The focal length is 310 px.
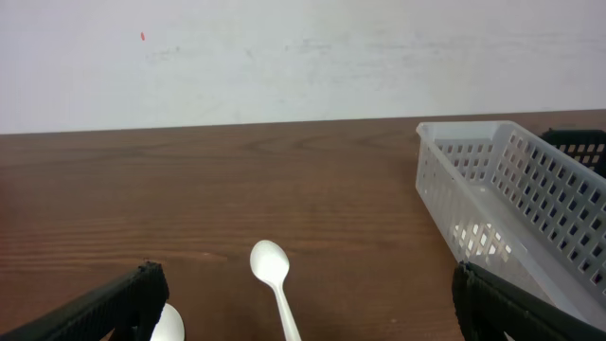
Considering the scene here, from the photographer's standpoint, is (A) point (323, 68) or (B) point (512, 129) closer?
(B) point (512, 129)

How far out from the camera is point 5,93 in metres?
0.55

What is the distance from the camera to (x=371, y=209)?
382 millimetres

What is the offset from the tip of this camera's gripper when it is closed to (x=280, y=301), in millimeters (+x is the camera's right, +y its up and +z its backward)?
(-21, -82, -177)

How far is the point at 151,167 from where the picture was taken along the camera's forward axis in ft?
1.55

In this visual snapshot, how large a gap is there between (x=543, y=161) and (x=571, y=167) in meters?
0.04

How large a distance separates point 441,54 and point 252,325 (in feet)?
1.84

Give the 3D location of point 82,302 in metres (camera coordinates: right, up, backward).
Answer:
(-0.049, -0.029, -0.066)

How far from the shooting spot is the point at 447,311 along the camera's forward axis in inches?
10.40

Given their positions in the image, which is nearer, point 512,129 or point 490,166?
point 512,129

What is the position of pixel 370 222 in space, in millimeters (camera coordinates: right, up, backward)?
(77, -59, -362)

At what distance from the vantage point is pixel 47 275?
0.982 ft

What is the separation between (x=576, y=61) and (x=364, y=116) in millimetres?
437

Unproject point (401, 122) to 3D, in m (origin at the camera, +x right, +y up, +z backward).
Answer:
(0.189, 0.097, -0.608)

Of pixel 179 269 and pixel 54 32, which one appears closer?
pixel 179 269

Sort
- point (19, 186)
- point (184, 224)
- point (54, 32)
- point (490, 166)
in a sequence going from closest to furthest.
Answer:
point (184, 224) < point (490, 166) < point (19, 186) < point (54, 32)

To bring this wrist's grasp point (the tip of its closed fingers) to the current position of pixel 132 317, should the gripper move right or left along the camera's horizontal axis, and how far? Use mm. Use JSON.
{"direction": "left", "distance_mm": 45}

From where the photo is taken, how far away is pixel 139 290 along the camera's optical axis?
0.08 metres

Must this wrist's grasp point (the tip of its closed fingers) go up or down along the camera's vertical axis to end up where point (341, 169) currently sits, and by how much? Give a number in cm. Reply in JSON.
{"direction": "up", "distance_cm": 3.7}

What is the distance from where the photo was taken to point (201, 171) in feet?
1.51

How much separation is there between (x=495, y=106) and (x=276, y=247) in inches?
22.78

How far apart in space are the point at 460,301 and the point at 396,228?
0.27 metres

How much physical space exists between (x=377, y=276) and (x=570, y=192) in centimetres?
20.5

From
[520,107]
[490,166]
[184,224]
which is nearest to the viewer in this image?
[184,224]

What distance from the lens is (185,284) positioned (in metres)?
0.29

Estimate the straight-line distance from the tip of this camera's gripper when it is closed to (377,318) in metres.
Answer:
0.20

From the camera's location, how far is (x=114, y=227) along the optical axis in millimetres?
357
